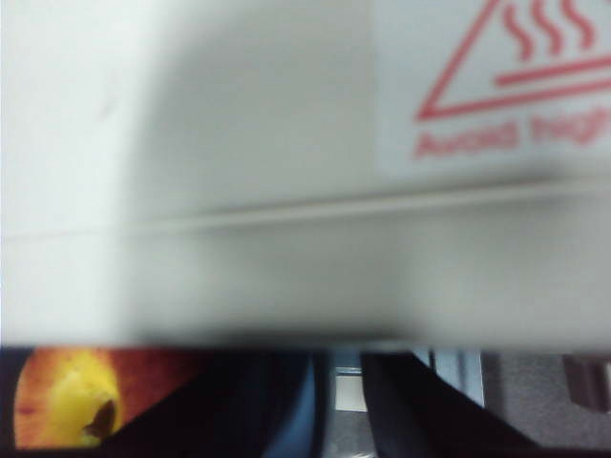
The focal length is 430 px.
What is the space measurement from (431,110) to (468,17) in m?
0.019

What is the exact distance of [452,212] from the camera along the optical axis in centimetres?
8.7

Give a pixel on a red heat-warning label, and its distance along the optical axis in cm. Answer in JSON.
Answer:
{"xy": [516, 85], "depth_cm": 8.4}

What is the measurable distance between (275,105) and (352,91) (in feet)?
0.058

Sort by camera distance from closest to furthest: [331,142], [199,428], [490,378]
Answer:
[199,428] → [331,142] → [490,378]

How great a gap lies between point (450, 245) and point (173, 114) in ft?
0.232

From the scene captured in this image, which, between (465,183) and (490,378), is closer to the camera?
(465,183)

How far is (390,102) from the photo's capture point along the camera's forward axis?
9.0cm

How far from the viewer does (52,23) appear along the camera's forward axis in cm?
11.4

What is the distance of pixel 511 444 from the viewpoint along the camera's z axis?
0.066m

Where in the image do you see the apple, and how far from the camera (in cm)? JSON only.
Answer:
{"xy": [66, 397], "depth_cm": 10.9}

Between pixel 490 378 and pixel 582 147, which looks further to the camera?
pixel 490 378

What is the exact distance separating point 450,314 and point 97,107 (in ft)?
0.322

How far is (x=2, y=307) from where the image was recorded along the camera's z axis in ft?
0.382

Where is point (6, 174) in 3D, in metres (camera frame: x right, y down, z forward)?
(-0.083, -0.015, 0.117)

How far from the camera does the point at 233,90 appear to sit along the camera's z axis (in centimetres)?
10.0

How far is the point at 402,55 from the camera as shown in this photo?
9.0cm

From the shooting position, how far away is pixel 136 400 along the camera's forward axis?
0.341 ft

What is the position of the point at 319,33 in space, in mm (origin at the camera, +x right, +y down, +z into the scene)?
(1, -43, 95)
